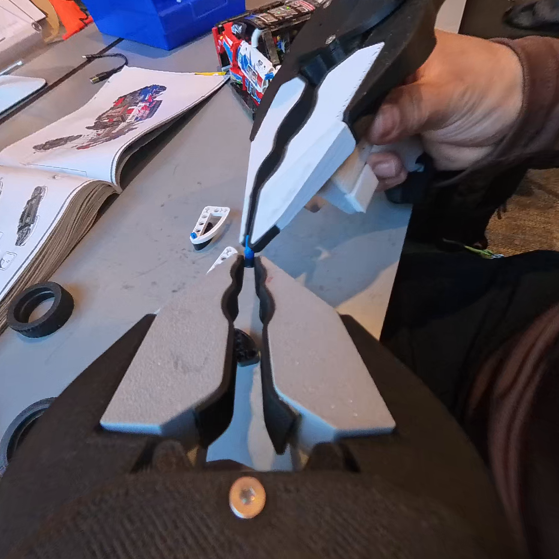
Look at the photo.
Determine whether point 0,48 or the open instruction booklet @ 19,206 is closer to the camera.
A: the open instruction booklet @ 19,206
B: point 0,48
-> A: the open instruction booklet @ 19,206
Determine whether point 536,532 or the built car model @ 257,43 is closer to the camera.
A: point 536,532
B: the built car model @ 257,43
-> A: point 536,532
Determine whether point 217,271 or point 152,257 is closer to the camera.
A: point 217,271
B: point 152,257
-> A: point 217,271
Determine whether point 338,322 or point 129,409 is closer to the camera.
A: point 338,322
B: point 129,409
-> B: point 129,409
